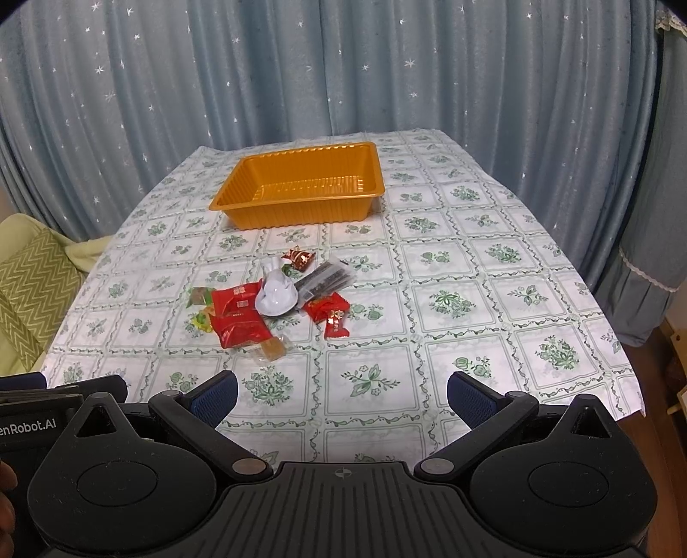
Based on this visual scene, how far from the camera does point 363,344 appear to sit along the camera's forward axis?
0.33 metres

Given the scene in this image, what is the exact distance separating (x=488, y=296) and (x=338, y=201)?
25.4 cm

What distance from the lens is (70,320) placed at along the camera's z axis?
1.328 feet

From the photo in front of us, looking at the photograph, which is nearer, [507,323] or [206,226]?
[507,323]

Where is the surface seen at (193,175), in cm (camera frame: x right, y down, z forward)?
(-40.9, -33.2, 76.7)

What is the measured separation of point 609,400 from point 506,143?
991 mm

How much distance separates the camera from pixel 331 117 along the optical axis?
2.849 ft

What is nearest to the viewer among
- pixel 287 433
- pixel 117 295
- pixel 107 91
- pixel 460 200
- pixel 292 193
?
pixel 287 433

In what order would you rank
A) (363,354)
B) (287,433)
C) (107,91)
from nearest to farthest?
(287,433) → (363,354) → (107,91)

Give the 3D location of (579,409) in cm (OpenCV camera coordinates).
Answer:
(6.5, 3.1, 6.6)

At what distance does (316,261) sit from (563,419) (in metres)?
0.40

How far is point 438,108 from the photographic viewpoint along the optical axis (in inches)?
32.82

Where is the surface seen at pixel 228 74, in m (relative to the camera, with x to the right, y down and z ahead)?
(-0.347, -0.673, 0.755)

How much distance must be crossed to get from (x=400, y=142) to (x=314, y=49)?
0.37 m

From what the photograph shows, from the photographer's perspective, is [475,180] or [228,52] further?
[228,52]

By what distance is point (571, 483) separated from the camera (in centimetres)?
4.2

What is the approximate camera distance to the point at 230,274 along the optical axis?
17.47 inches

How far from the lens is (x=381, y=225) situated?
1.615ft

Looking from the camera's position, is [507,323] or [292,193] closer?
[507,323]

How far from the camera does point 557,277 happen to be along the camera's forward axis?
0.37 meters

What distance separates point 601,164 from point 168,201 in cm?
150.9

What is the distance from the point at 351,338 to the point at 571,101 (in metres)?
1.24

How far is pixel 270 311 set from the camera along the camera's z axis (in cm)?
35.2
